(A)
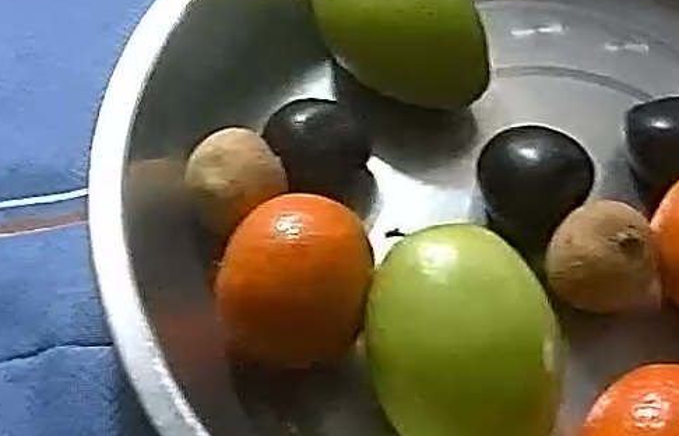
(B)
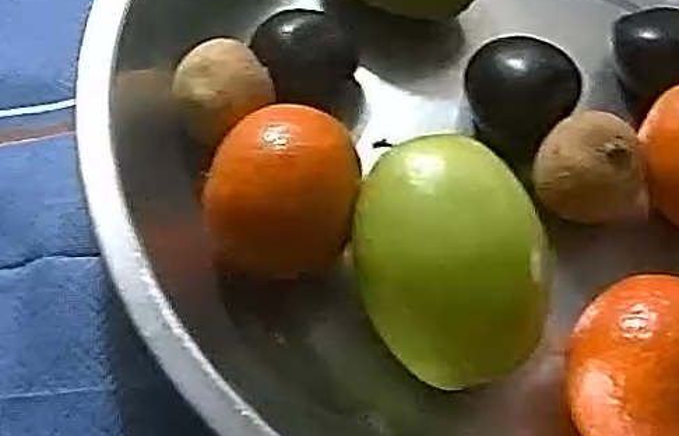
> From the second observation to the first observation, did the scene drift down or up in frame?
Down
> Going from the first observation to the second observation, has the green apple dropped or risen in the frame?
Risen
